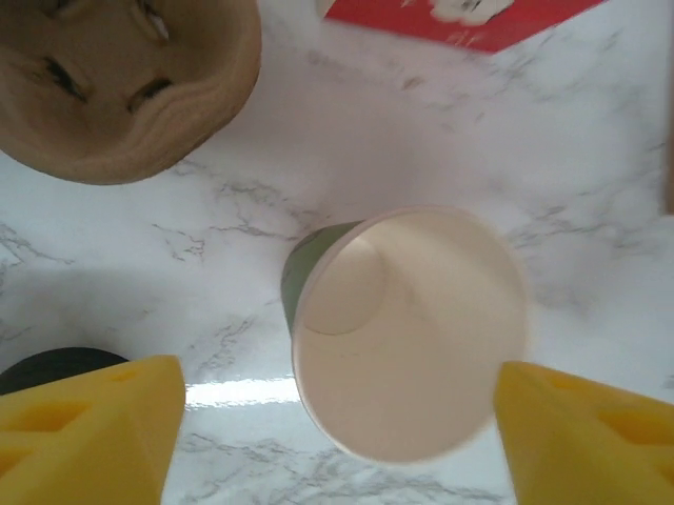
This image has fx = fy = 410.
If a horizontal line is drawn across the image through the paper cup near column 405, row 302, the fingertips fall below it.
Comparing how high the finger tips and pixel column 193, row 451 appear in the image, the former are higher.
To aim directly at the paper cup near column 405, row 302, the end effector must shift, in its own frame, down.
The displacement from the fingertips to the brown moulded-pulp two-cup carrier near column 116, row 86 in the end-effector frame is 9.7 centimeters left, 4.8 centimeters up and 11.8 centimeters forward.
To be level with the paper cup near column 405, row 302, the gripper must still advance 11.8 centimeters.
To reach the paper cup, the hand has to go right.
